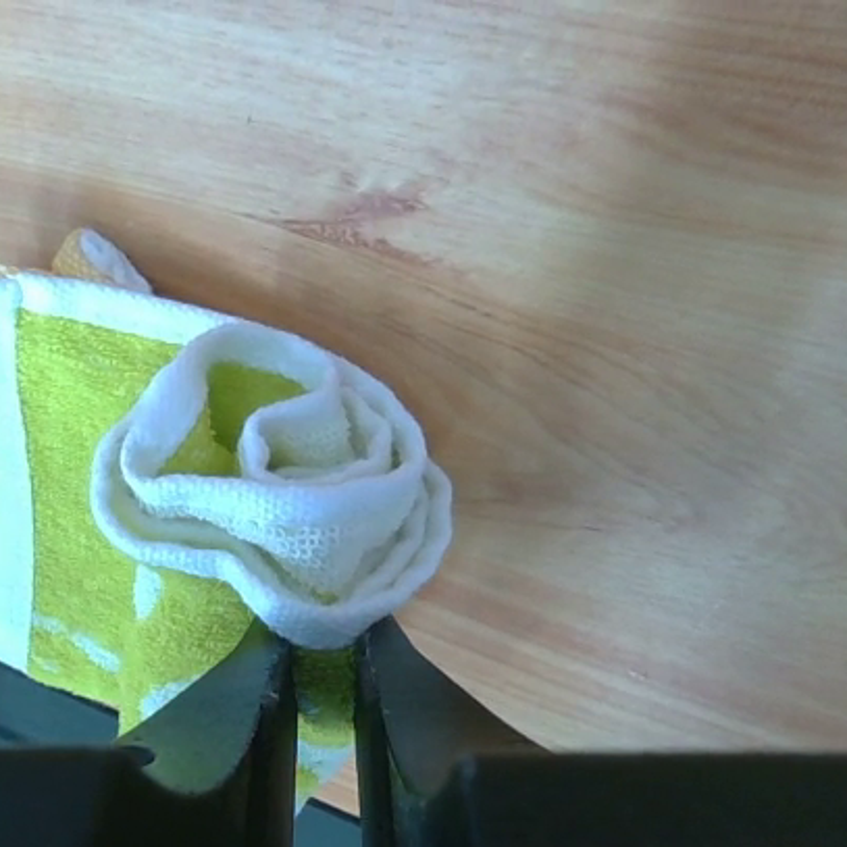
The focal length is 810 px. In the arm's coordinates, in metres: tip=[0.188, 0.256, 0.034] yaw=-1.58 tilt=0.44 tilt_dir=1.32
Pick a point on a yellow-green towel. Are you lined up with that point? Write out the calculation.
Yellow-green towel: pixel (271, 500)
Spot straight below the gripper: (372, 532)
Gap right in the image ≈ 0.000 m
Gap up in the image ≈ 0.041 m
Image right, in the arm's axes = (cos(yaw), sin(yaw)) = (cos(-1.58), sin(-1.58)) = (-0.009, -1.000)
Image up, in the arm's axes = (-sin(yaw), cos(yaw)) = (1.000, -0.009)
Move = gap right × image right + gap up × image up = 0.000 × (-0.009, -1.000) + 0.041 × (1.000, -0.009) = (0.041, 0.000) m
Target = tip + move = (0.188, 0.256) + (0.041, 0.000) = (0.229, 0.256) m
Length of the move = √(0.041² + 0.000²) = 0.041 m
Lined up (within 0.02 m)? 0.041 ≥ 0.02, so no
